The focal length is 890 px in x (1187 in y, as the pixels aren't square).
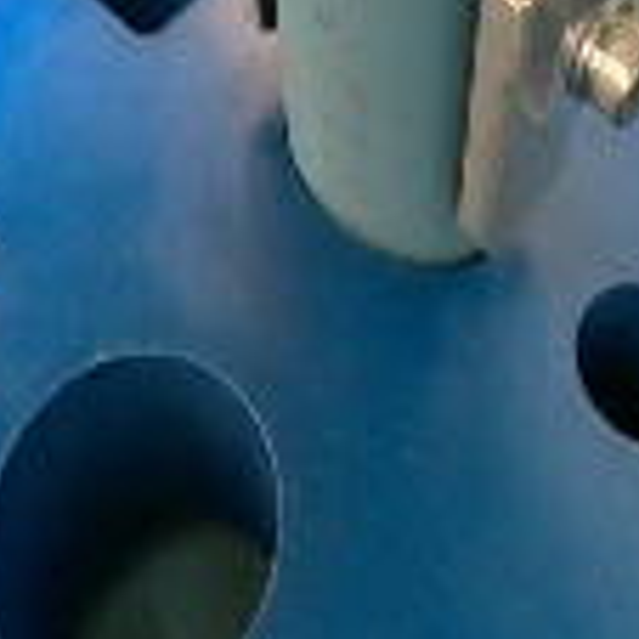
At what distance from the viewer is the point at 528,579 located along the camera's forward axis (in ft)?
0.421

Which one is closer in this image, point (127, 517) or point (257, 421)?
point (257, 421)

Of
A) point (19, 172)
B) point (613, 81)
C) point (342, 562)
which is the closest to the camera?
point (613, 81)

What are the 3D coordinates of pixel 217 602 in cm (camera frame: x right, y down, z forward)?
(-2.0, 4.2, 17.9)

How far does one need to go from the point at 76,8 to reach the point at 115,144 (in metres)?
0.029

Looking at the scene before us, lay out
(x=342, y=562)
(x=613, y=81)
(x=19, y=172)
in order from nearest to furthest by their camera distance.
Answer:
(x=613, y=81) < (x=342, y=562) < (x=19, y=172)

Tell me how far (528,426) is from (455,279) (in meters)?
0.023

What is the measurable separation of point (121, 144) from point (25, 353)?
3.5 centimetres

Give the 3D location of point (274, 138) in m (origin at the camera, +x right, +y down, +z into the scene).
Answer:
(-0.008, -0.025, 0.162)

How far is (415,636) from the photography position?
0.125 metres

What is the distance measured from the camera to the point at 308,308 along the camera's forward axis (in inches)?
5.79

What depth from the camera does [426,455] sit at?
136 mm

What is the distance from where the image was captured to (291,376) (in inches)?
5.60

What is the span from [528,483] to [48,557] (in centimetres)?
8.3

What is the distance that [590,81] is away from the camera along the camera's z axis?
109mm

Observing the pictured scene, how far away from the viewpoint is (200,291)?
0.149m

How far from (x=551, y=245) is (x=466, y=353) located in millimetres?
23

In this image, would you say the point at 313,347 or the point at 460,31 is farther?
the point at 313,347

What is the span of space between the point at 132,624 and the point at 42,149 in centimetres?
7.1

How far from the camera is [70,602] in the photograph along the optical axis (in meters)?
0.171

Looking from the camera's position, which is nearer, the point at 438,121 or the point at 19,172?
the point at 438,121

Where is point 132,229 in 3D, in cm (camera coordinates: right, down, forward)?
(-3.2, -1.2, 15.4)

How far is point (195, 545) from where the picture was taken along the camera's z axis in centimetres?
18.3
